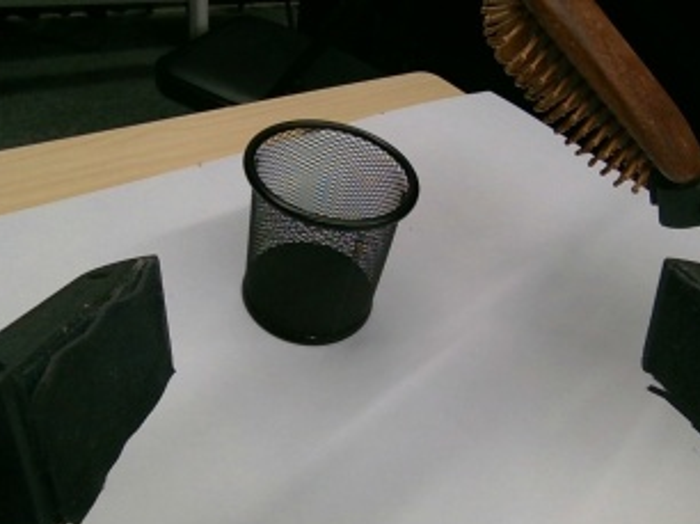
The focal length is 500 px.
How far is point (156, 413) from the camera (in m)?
0.245
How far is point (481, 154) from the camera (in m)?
0.502
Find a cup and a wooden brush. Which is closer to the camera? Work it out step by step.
Cup: pixel (332, 179), depth: about 30.3 cm
Wooden brush: pixel (602, 101), depth: about 22.3 cm
Comparison: 22.3 < 30.3
Answer: wooden brush
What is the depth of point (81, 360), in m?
0.068
